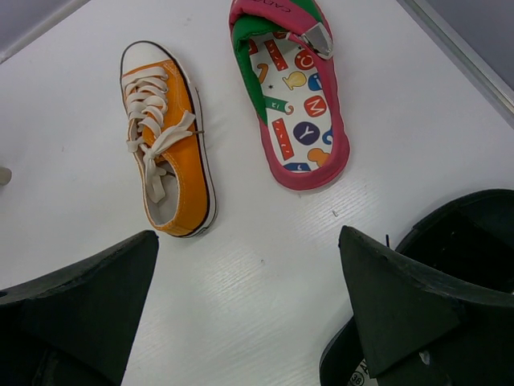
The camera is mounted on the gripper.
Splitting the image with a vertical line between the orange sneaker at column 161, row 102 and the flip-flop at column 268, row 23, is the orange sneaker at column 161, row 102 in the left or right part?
left
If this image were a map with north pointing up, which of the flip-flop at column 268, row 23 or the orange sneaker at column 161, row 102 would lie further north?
the flip-flop
